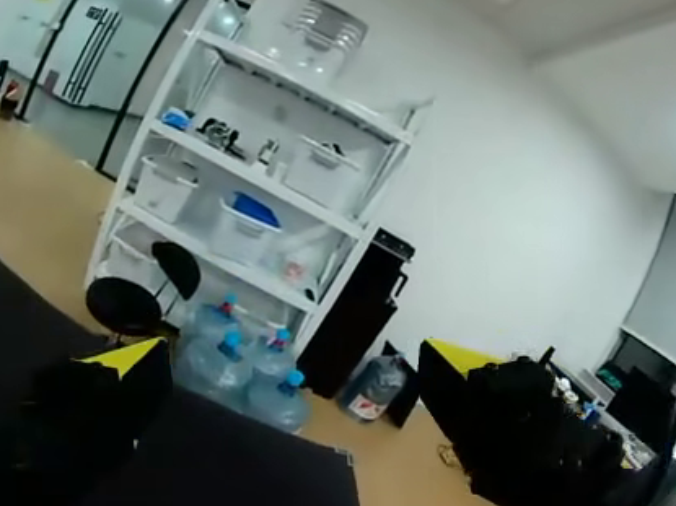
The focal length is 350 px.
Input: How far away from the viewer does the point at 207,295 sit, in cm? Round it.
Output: approx. 175 centimetres
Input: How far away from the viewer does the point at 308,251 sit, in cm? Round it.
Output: approx. 200 centimetres
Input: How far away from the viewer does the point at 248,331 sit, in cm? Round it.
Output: approx. 142 centimetres
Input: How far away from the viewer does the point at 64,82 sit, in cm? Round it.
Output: approx. 264 centimetres
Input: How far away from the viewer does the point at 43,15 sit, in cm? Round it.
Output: approx. 223 centimetres
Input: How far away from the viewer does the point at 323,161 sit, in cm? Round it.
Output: approx. 143 centimetres
